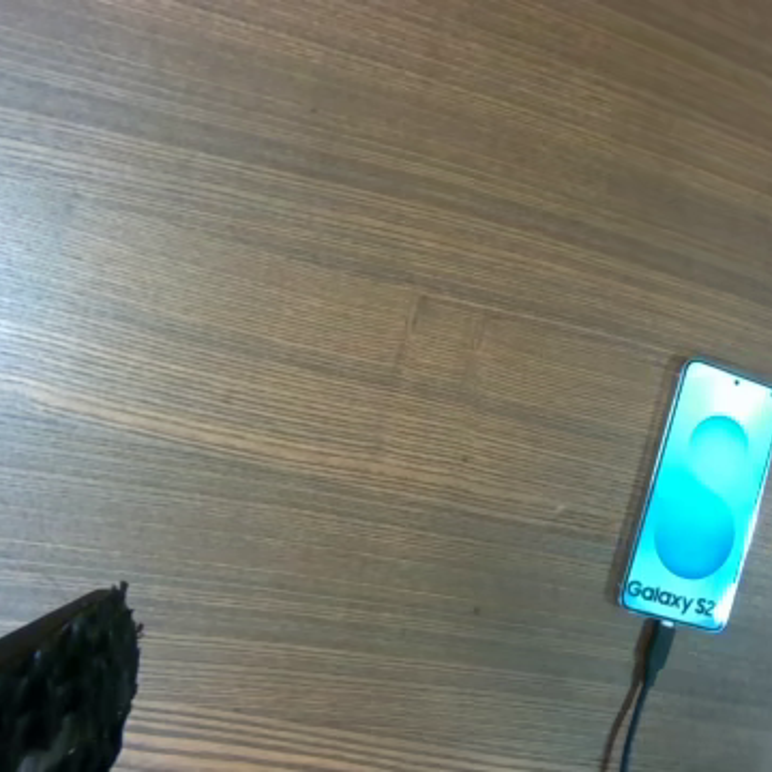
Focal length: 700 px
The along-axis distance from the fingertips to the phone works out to 25.3 centimeters.
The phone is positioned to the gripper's right.
